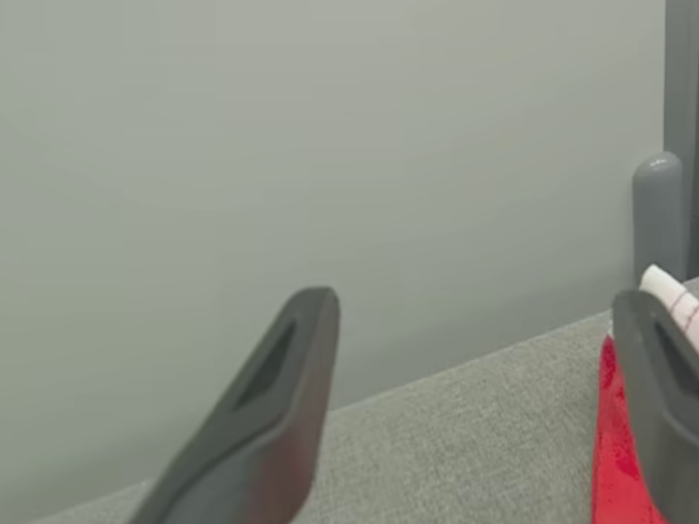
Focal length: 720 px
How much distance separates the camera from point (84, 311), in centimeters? 50.3 centimeters.
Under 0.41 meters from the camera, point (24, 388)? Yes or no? No.
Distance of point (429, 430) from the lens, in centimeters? 22.7 centimeters.
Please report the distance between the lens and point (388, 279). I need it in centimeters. 51.5 centimeters.
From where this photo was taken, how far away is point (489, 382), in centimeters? 23.7 centimeters.
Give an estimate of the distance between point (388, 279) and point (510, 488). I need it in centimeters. 32.3 centimeters.
